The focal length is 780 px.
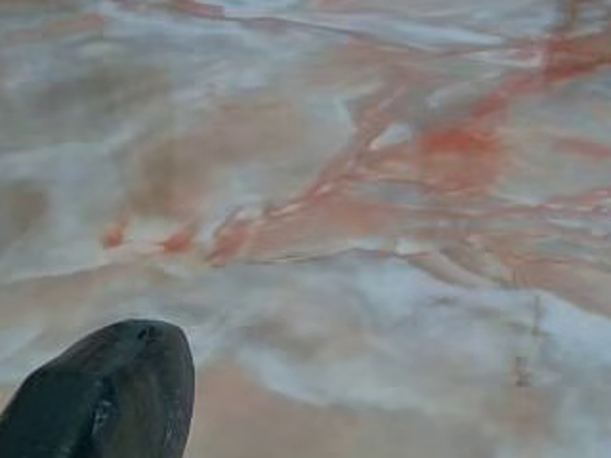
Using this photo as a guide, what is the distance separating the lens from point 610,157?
0.320m

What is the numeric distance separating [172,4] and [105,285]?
32.3 cm

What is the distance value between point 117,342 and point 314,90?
1.028 ft

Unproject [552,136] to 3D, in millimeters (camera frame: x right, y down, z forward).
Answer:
(109, -41, 338)

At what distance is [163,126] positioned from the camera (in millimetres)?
357

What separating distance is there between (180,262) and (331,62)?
0.667 feet

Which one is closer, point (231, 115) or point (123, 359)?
point (123, 359)

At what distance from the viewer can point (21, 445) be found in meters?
0.067

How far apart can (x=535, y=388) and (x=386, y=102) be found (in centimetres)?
20.6

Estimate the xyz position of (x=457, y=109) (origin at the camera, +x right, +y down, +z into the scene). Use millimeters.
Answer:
(71, -56, 366)

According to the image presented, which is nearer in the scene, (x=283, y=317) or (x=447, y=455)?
(x=447, y=455)

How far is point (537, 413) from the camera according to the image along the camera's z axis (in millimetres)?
193

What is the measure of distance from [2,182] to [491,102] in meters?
0.222

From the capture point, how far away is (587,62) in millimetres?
421

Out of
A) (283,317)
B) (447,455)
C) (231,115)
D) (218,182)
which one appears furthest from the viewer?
(231,115)

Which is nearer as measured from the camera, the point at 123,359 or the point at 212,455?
the point at 123,359

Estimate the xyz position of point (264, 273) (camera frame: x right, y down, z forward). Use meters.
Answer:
(-0.014, 0.015, 0.252)

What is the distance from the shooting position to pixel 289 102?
380mm

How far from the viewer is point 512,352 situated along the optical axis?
0.214 metres

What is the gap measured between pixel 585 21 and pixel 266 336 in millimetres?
356

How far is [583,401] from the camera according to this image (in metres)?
0.196

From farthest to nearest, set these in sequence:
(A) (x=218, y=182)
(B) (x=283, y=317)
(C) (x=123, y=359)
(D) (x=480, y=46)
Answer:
(D) (x=480, y=46) → (A) (x=218, y=182) → (B) (x=283, y=317) → (C) (x=123, y=359)

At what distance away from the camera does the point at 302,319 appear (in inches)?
9.07
